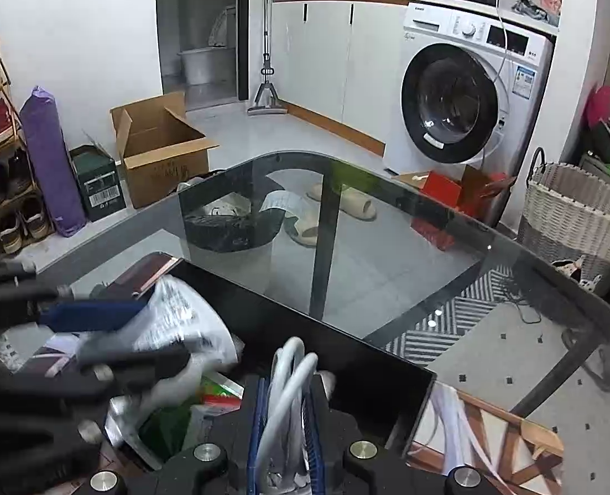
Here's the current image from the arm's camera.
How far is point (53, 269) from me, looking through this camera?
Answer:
Looks like 31.5 cm.
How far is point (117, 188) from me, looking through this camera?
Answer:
Looks like 114.9 cm.
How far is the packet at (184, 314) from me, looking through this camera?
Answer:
Looks like 15.0 cm.
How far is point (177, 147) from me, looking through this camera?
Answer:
Looks like 112.1 cm.
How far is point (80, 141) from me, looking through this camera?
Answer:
Looks like 118.5 cm.
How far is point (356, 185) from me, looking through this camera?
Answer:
Looks like 54.6 cm.
